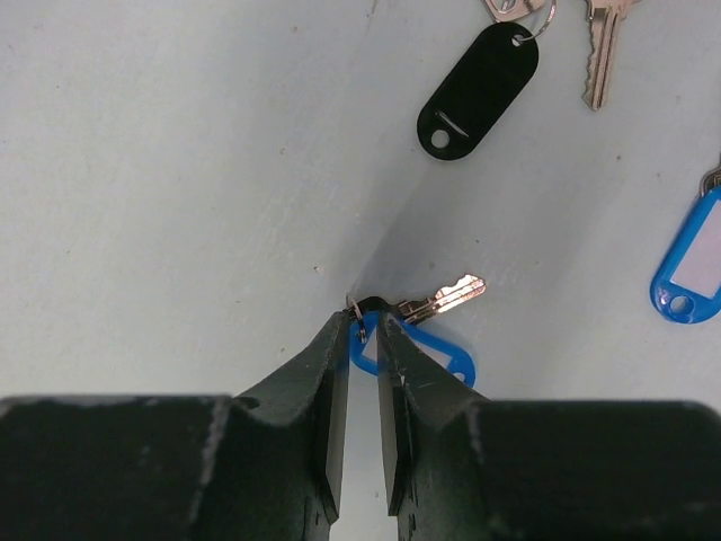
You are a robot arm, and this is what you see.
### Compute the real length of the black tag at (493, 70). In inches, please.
1.9 in

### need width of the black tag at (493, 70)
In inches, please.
0.8 in

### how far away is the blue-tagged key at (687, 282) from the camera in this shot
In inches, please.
5.7 in

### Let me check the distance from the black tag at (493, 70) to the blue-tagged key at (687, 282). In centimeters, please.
9.5 cm

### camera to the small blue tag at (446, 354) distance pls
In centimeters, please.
15.8 cm

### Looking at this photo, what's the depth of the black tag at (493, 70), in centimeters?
14.1 cm

